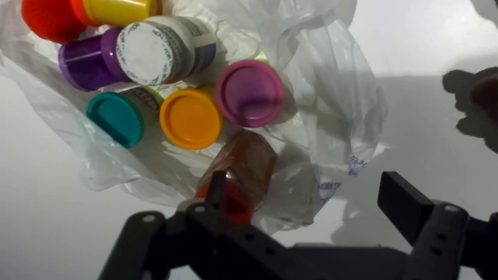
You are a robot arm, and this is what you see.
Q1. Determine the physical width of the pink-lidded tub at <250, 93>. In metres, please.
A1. 0.052 m or so.

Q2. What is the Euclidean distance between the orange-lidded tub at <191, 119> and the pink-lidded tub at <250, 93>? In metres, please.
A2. They're about 0.055 m apart.

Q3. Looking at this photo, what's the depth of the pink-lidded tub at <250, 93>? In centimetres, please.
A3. Around 21.2 cm.

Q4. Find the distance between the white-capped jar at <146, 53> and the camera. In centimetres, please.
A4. Depth: 18.1 cm.

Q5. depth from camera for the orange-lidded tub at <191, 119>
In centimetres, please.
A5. It's 23.3 cm away.

